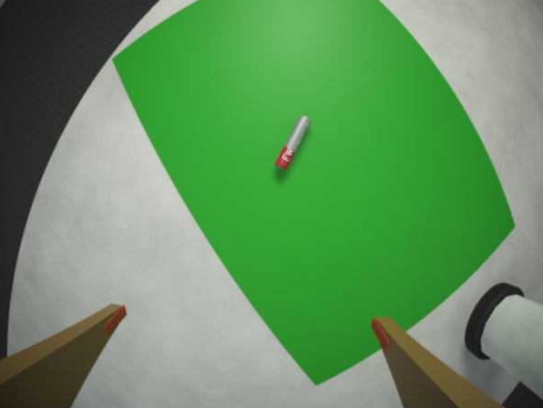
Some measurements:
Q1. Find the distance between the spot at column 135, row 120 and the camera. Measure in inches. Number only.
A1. 8.0

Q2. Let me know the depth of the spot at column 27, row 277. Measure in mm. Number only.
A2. 210

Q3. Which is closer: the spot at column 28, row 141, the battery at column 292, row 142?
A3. battery at column 292, row 142

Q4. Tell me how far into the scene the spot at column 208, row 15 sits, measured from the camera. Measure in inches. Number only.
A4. 7.8

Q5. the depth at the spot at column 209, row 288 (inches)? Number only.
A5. 8.0

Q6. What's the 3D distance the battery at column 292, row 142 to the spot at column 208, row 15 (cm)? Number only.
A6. 15.9

